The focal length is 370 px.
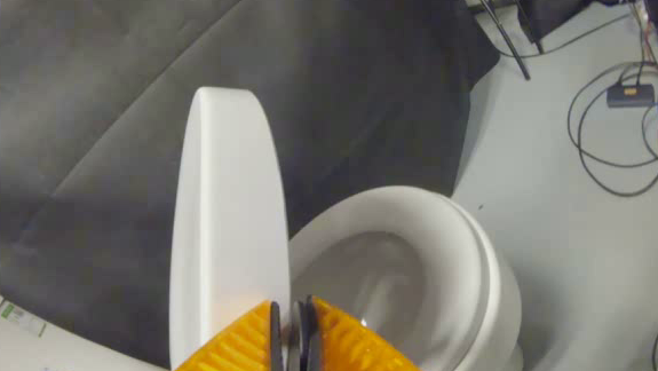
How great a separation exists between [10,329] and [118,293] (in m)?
0.364

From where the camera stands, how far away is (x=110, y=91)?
551mm

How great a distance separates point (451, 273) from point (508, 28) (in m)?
1.266

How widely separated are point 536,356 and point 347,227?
1.413 ft

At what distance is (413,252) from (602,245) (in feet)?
1.534

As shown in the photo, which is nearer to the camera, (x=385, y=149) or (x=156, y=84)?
(x=156, y=84)

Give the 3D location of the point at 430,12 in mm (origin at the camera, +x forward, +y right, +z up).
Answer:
(771, 251, 458)

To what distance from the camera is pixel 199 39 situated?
58.6cm

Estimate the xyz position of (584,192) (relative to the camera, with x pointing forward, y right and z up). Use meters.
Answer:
(0.637, 0.522, -0.027)

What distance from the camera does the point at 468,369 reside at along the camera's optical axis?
0.237 m

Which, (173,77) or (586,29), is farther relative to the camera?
(586,29)

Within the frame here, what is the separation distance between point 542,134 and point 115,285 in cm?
103.9

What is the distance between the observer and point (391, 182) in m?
0.831

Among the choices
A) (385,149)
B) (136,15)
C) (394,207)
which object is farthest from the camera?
(385,149)

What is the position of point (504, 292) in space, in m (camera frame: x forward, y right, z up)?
(0.265, 0.140, -0.098)

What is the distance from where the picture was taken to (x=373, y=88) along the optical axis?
74.2 cm

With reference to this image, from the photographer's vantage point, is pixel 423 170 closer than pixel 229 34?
No

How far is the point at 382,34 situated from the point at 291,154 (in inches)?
13.52

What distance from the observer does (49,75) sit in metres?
0.496

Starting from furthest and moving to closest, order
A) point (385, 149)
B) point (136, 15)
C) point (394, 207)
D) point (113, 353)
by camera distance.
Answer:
point (385, 149)
point (136, 15)
point (113, 353)
point (394, 207)

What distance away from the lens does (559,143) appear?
29.71 inches

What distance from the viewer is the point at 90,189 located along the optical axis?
582 millimetres

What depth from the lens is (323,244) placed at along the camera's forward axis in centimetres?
42.9
